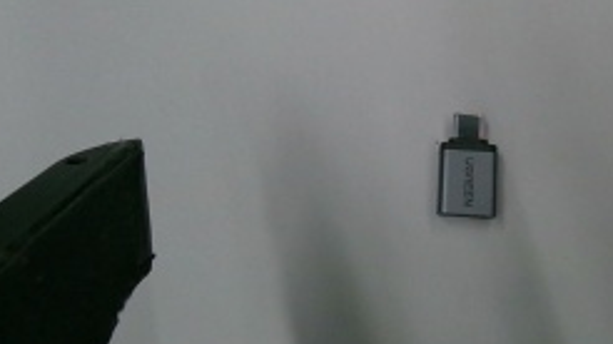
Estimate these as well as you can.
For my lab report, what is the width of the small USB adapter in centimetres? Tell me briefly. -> The small USB adapter measures 1.4 centimetres across.
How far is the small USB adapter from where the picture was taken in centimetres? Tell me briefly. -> The estimated depth of the small USB adapter from the camera is 13.8 centimetres.
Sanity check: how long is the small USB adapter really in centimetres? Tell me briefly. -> Along its longest axis, the small USB adapter measures 2.6 centimetres.
